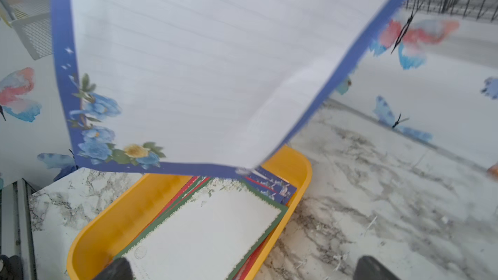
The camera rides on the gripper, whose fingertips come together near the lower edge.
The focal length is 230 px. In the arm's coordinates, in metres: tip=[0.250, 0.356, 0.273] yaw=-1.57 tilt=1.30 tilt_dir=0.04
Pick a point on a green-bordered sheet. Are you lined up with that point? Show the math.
Green-bordered sheet: pixel (201, 238)
Where the gripper would land if lowered straight down: below the image
Gap right in the image ≈ -0.102 m
Gap up in the image ≈ 0.152 m
Image right, in the arm's axes = (cos(yaw), sin(yaw)) = (cos(-1.57), sin(-1.57)) = (0.001, -1.000)
Image up, in the arm's axes = (-sin(yaw), cos(yaw)) = (1.000, 0.001)
Move = gap right · image right + gap up · image up = -0.102 · (0.001, -1.000) + 0.152 · (1.000, 0.001) = (0.152, 0.102) m
New position = tip + move = (0.250, 0.356) + (0.152, 0.102) = (0.402, 0.458) m
Distance to move = √(0.152² + 0.102²) = 0.183 m
Lined up (within 0.02 m)? 0.183 ≥ 0.02, so no
